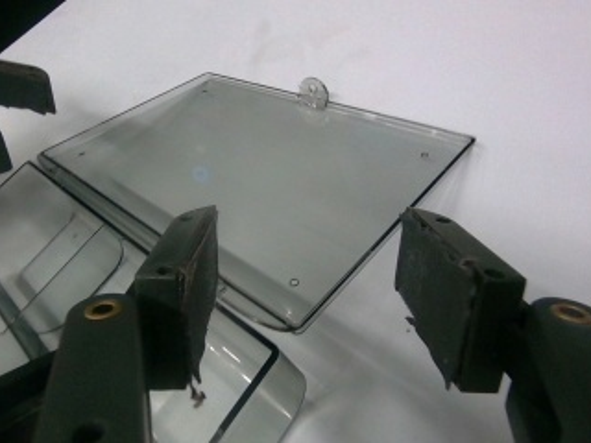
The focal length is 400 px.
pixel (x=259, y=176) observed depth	21.2cm
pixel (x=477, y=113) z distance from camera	19.5cm
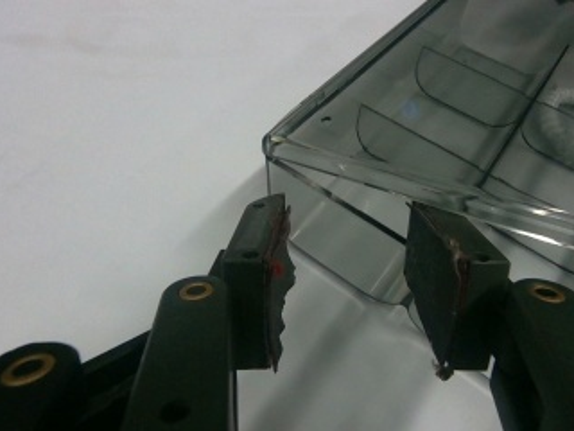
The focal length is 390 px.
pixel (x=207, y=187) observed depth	17.5cm
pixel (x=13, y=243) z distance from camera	15.8cm
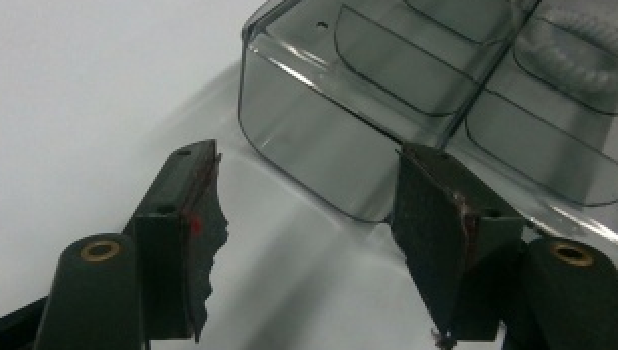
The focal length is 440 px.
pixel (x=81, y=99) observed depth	15.3cm
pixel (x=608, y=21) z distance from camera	22.8cm
